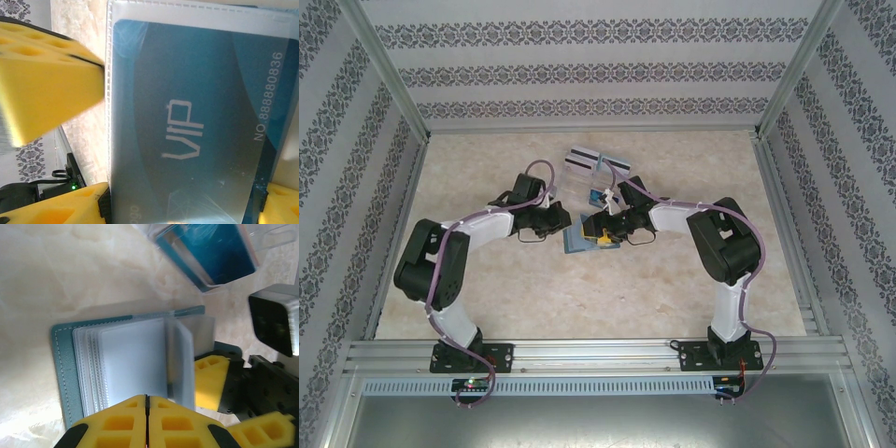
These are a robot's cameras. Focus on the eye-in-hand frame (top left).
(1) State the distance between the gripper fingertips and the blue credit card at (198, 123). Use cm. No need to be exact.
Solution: 4
